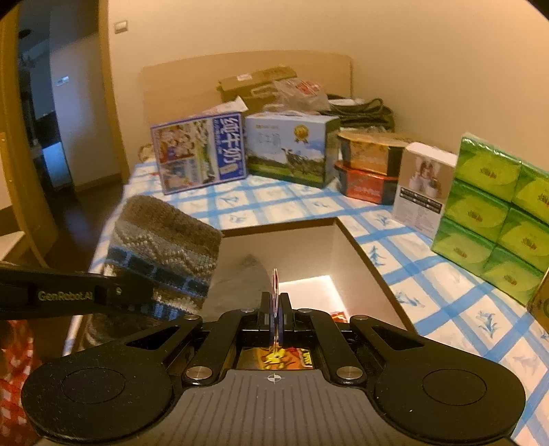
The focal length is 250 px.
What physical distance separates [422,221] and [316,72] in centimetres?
134.7

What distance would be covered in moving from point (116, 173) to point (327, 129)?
99.26 inches

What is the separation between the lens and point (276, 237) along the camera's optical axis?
1.211 feet

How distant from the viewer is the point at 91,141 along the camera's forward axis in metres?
2.07

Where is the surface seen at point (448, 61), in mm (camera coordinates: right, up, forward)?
(772, 774, 729)

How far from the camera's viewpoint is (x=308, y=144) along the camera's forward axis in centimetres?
68.8

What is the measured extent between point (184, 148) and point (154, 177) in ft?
0.88

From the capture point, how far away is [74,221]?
1.80 metres

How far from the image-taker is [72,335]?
1.036 ft

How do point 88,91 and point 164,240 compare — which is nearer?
point 164,240

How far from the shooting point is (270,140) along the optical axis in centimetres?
74.3

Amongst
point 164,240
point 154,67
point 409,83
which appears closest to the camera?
point 164,240

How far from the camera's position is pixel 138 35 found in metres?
0.99

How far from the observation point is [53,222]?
58.68 inches

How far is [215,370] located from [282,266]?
1.131 ft

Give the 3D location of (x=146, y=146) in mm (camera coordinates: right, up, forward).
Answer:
(-703, 502, 1236)

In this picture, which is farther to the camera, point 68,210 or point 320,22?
point 68,210

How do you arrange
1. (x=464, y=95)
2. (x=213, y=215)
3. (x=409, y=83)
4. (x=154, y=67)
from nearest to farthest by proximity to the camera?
(x=213, y=215) → (x=464, y=95) → (x=409, y=83) → (x=154, y=67)

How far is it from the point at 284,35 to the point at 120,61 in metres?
1.01

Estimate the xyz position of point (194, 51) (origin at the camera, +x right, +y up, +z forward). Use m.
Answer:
(-0.461, 1.072, 1.153)

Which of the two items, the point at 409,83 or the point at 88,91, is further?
the point at 88,91

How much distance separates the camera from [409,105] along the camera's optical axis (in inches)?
42.19

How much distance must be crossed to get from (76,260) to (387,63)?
2287 millimetres
